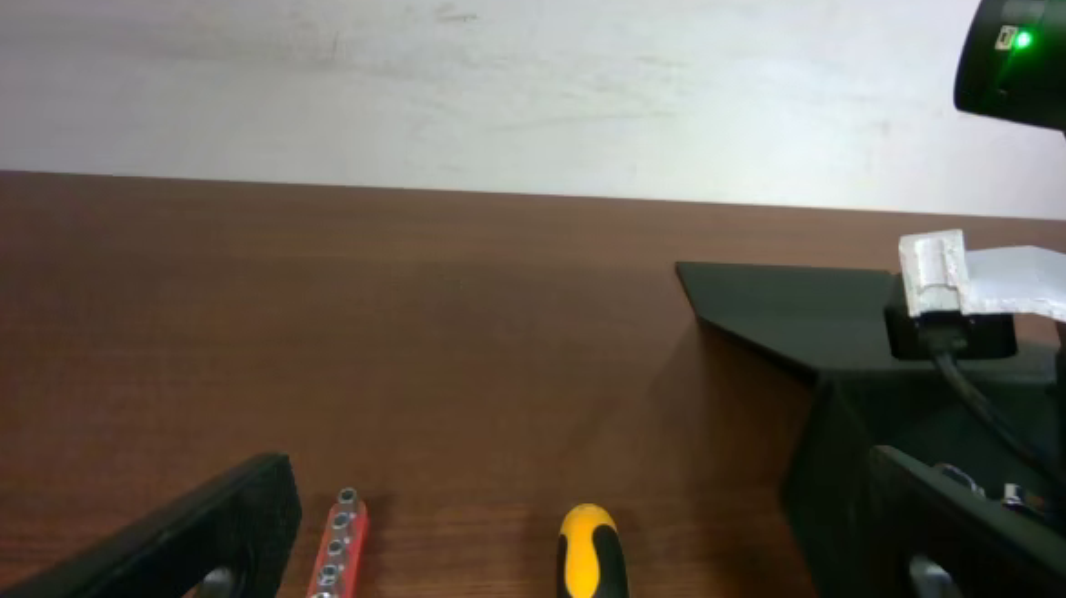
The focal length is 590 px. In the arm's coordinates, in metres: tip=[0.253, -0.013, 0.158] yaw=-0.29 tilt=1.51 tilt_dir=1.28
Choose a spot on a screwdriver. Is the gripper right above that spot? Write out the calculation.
Screwdriver: at (592, 564)
Going straight down, the gripper lands: below the image
Offset right in the image ≈ 0.018 m
Offset up in the image ≈ 0.079 m
Image right, in the arm's axes = (cos(yaw), sin(yaw)) = (cos(-0.29), sin(-0.29)) = (0.958, -0.286)
Image up, in the arm's axes = (-sin(yaw), cos(yaw)) = (0.286, 0.958)
Move = offset right × image right + offset up × image up = 0.018 × (0.958, -0.286) + 0.079 × (0.286, 0.958) = (0.040, 0.071) m
Goal = tip + move = (0.253, -0.013) + (0.040, 0.071) = (0.293, 0.058) m
Distance to move = √(0.040² + 0.071²) = 0.081 m
Lined up (within 0.02 m)? 0.081 ≥ 0.02, so no
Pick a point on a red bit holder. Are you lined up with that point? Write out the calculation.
Red bit holder: at (346, 531)
Going straight down, the gripper lands: below the image
Offset right in the image ≈ -0.086 m
Offset up in the image ≈ 0.097 m
Image right, in the arm's axes = (cos(yaw), sin(yaw)) = (cos(-0.29), sin(-0.29)) = (0.958, -0.286)
Image up, in the arm's axes = (-sin(yaw), cos(yaw)) = (0.286, 0.958)
Move = offset right × image right + offset up × image up = -0.086 × (0.958, -0.286) + 0.097 × (0.286, 0.958) = (-0.055, 0.118) m
Goal = tip + move = (0.253, -0.013) + (-0.055, 0.118) = (0.198, 0.105) m
Distance to move = √((-0.055)² + 0.118²) = 0.130 m
Lined up (within 0.02 m)? 0.130 ≥ 0.02, so no
